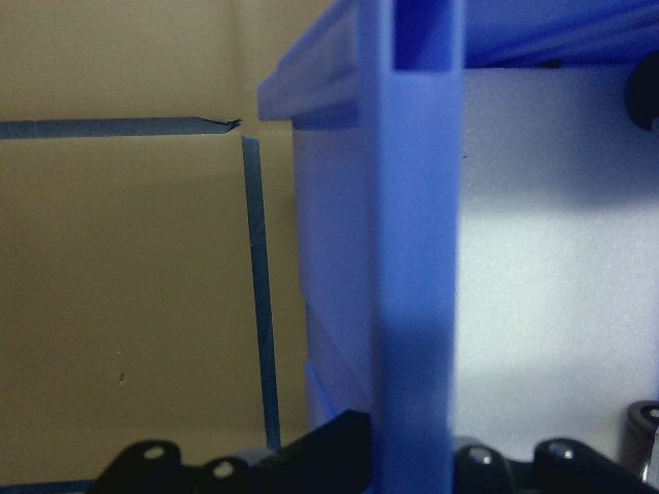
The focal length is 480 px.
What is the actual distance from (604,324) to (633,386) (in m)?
0.039

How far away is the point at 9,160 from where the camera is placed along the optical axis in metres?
0.276

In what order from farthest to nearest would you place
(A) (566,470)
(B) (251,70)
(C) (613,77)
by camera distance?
(B) (251,70)
(C) (613,77)
(A) (566,470)

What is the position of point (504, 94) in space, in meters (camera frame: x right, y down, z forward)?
(0.065, -0.058, 0.182)

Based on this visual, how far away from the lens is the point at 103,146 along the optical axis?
0.911 feet

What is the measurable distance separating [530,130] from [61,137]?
25.2 cm

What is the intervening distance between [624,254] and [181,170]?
0.235 meters

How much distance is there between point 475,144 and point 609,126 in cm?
5.6

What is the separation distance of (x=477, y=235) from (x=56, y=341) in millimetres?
267

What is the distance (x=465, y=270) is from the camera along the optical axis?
195 mm

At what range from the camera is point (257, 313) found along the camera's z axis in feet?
1.010

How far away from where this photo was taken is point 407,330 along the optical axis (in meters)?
0.082

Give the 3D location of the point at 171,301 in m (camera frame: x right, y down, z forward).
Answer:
(-0.103, 0.035, 0.302)

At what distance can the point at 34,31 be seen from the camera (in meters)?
0.261

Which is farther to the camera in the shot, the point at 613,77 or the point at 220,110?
the point at 220,110

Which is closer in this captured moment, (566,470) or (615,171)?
(566,470)

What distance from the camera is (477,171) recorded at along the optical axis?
18.7cm

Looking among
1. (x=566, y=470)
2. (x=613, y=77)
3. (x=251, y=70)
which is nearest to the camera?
(x=566, y=470)

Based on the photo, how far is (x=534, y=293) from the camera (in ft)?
0.660

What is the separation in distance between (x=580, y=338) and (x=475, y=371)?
49 mm

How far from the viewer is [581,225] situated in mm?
196

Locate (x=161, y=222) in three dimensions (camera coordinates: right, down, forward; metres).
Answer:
(-0.105, -0.014, 0.290)

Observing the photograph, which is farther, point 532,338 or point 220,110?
point 220,110
